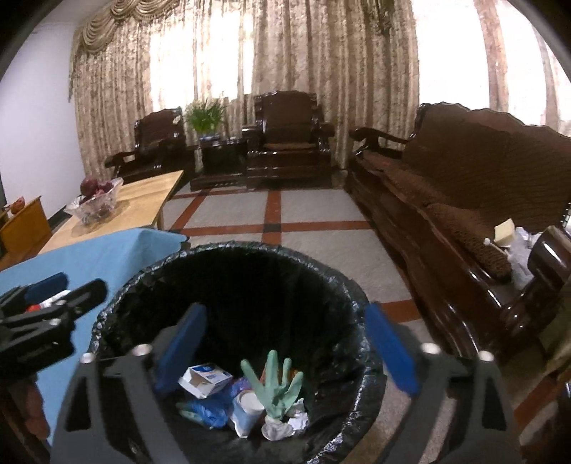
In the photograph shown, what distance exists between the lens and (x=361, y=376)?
16.2cm

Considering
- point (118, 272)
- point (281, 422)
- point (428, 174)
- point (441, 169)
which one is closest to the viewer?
point (281, 422)

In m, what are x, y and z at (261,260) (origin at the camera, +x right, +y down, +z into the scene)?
(-0.036, 0.026, 0.320)

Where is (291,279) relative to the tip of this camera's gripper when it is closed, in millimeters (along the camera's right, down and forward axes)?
(7, 14, 174)

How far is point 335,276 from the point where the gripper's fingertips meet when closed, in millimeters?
151

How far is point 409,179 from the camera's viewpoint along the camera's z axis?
3.637 feet

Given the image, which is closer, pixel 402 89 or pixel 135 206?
pixel 135 206

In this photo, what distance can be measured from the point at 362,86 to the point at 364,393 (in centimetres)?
297.6

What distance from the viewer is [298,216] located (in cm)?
154.6

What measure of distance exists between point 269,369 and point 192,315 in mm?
302

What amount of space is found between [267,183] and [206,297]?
1.85m

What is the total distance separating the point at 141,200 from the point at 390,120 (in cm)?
286.2

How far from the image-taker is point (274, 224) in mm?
1468

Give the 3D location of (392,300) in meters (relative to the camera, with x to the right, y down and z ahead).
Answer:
(0.473, 0.253, 0.869)

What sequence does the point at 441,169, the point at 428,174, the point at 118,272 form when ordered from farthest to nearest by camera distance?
the point at 428,174, the point at 441,169, the point at 118,272

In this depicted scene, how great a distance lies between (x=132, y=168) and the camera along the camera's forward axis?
199.2cm

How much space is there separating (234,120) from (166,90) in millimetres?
1084

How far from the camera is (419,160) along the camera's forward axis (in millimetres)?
1376

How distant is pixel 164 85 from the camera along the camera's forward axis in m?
1.96

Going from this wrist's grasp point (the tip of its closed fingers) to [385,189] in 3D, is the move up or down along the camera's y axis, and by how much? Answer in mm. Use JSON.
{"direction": "up", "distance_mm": 336}

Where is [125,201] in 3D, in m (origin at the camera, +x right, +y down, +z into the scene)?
(-0.615, -0.160, 0.664)

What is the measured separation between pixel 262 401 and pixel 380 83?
3.14m

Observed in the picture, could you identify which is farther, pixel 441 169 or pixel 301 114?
pixel 301 114

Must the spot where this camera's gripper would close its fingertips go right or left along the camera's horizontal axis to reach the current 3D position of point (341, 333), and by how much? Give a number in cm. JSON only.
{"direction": "right", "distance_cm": 6.0}

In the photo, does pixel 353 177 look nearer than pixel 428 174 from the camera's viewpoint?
No

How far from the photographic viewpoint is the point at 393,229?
103.9cm

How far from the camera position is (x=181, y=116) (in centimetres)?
216.4
